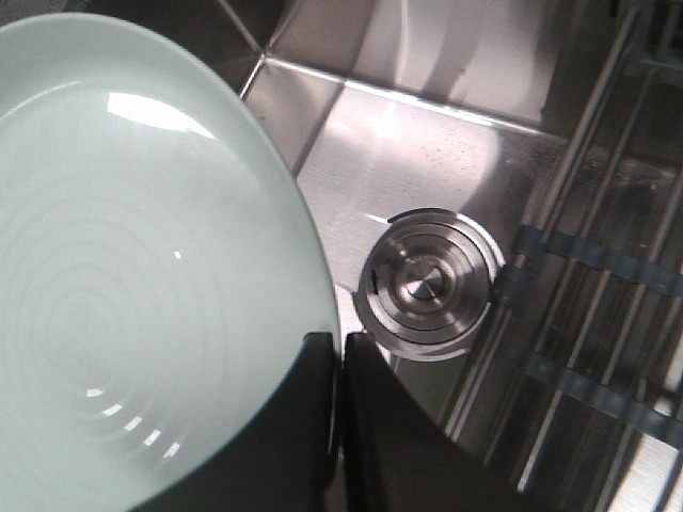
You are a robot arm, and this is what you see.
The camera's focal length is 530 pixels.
Point (x=601, y=19) vs point (x=323, y=328): is the first one nearer the camera?
no
Work out whether point (x=559, y=50) or point (x=400, y=319) is the more distant one.
point (x=400, y=319)
Guess how far point (x=286, y=62) is from the lens. [m]
0.573
